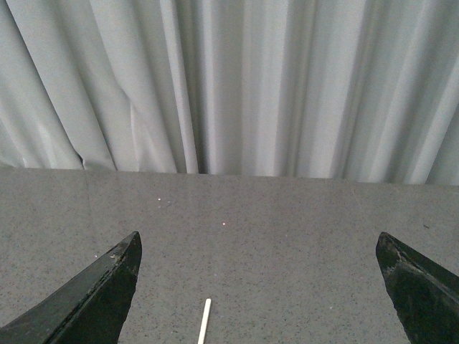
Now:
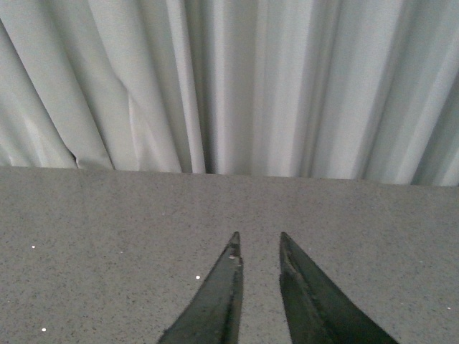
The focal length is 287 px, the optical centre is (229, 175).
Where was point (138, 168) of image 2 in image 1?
[138, 169]
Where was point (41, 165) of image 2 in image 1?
[51, 166]
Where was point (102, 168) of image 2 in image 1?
[105, 169]
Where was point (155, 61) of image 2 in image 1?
[154, 74]
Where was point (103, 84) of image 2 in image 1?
[108, 93]
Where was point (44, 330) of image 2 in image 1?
hidden
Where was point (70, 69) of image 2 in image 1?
[79, 80]
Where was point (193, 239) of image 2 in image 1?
[184, 227]
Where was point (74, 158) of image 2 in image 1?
[81, 159]
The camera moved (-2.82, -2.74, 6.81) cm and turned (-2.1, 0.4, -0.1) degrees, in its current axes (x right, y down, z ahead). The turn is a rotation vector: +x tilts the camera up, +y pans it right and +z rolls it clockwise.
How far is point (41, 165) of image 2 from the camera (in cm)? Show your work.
In image 1: (51, 166)
Lens distortion: small
Corrected for the turn = (51, 166) rotated by (2.1, -0.4, 0.1) degrees = (48, 155)
Shift in y = 155 - 165 = -10 px
Pixels from centre = 155 - 175 = -20 px
Depth = (focal length * move down - pixels from centre * move ahead) / shift = (287 * (-2.74) - (-20) * 6.81) / (-10) = (-786.38 - (-136.2)) / (-10) = -650.18 / (-10) = 65.0 cm
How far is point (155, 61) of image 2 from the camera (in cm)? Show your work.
In image 1: (154, 74)
Lens distortion: small
Corrected for the turn = (154, 74) rotated by (2.1, -0.4, 0.1) degrees = (151, 62)
Shift in x = 151 - 155 = -4 px, too small to triangulate
Estimated depth ≈ 52.4 cm
